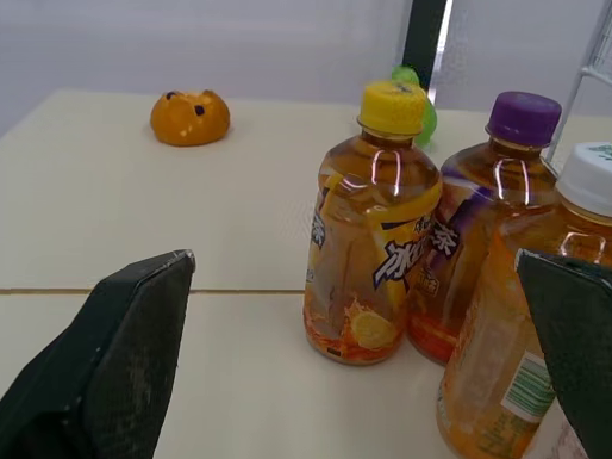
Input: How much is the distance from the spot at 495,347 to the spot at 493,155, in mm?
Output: roughly 89 mm
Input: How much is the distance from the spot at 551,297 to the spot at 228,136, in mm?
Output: roughly 470 mm
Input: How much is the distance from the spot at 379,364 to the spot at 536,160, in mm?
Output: roughly 140 mm
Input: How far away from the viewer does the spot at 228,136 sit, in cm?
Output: roughly 52.3 cm
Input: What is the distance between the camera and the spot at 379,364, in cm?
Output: roughly 27.2 cm
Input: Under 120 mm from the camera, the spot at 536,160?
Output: no
